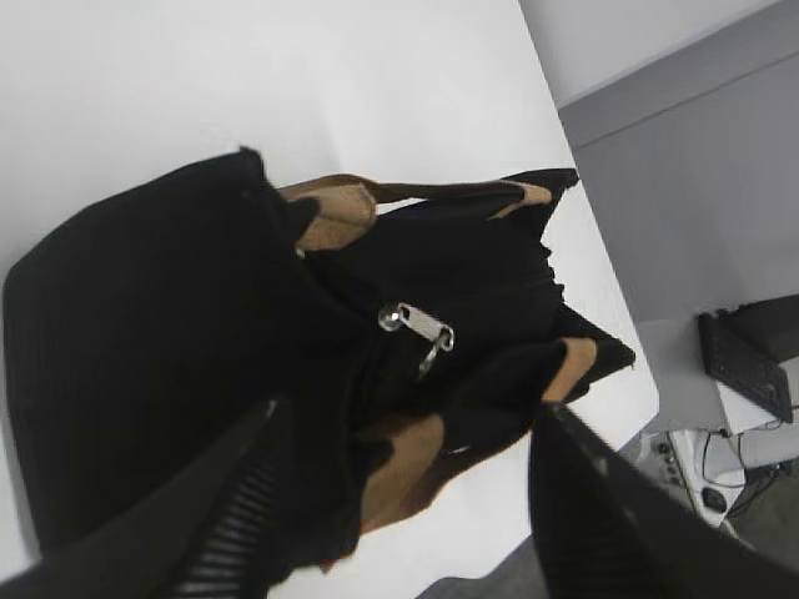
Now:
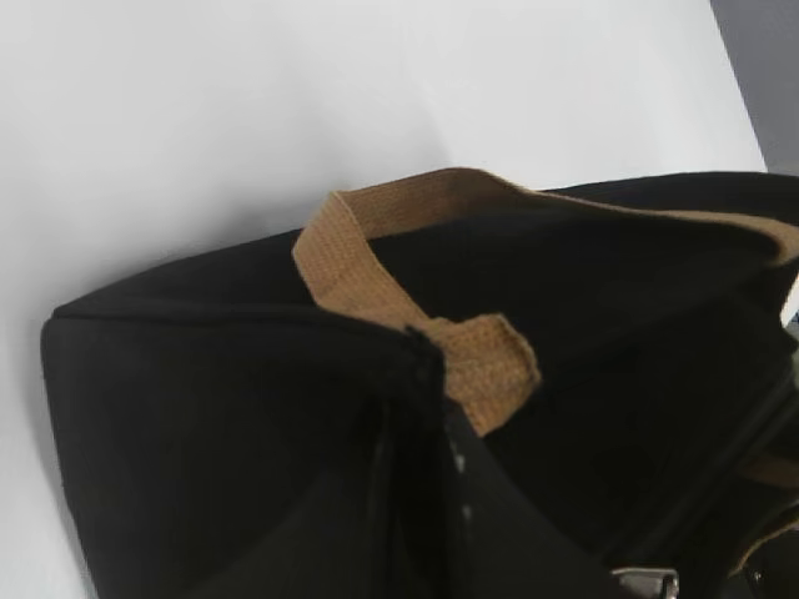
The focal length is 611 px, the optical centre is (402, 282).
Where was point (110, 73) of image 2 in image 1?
[106, 88]
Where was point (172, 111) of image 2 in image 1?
[149, 125]
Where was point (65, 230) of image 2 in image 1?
[44, 191]
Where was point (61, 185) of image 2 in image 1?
[49, 158]
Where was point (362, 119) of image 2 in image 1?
[300, 165]
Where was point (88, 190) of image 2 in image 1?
[69, 166]
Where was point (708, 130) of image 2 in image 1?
[580, 238]
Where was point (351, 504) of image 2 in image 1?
on the gripper
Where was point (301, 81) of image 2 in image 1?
[255, 128]
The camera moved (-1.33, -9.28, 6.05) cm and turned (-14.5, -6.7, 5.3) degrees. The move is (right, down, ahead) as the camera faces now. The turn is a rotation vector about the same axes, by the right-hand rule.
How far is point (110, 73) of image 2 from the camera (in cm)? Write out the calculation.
In image 1: (106, 88)
Lens distortion: small
Corrected for the turn = (106, 88) rotated by (14.5, 6.7, -5.3) degrees = (138, -57)
Disparity in y = -57 - 73 = -130 px
Pixels from centre = -57 - 282 = -339 px
Depth = (focal length * move down - pixels from centre * move ahead) / disparity = (611 * (-9.28) - (-339) * 6.05) / (-130) = (-5670.08 - (-2050.95)) / (-130) = -3619.13 / (-130) = 27.8 cm
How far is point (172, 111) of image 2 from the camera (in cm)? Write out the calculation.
In image 1: (149, 125)
Lens distortion: small
Corrected for the turn = (149, 125) rotated by (14.5, 6.7, -5.3) degrees = (188, -20)
Disparity in y = -20 - 111 = -131 px
Pixels from centre = -20 - 282 = -302 px
Depth = (focal length * move down - pixels from centre * move ahead) / disparity = (611 * (-9.28) - (-302) * 6.05) / (-131) = (-5670.08 - (-1827.1)) / (-131) = -3842.98 / (-131) = 29.3 cm
